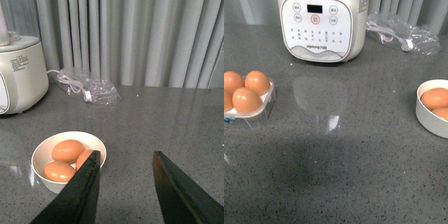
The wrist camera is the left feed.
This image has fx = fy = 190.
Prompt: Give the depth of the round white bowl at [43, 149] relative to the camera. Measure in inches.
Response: 12 inches

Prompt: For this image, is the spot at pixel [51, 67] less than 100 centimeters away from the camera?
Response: Yes

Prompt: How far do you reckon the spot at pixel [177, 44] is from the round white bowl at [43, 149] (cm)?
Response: 55 centimeters

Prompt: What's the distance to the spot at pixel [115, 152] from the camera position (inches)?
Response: 15 inches

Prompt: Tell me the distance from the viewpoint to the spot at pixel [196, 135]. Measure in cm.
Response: 43 centimeters

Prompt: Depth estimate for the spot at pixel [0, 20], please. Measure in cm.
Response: 38 centimeters

